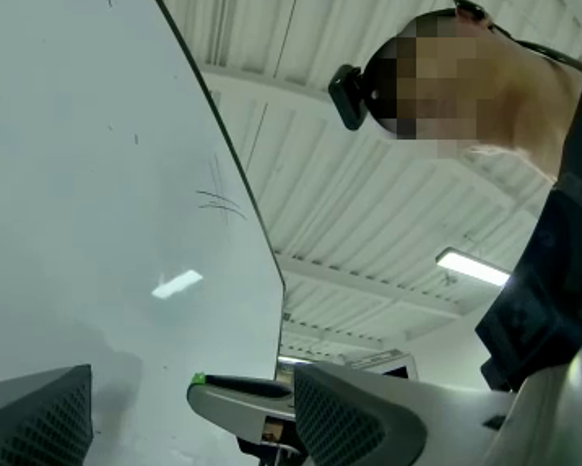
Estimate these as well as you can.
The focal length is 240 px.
quick check: the surface at x=291, y=207 or the surface at x=47, y=205 closer to cam?
The surface at x=47, y=205
How much is the distance from the surface at x=291, y=207 to the surface at x=286, y=354?
13.4 feet
Estimate how far from the lens the surface at x=121, y=143 is.
0.6 feet
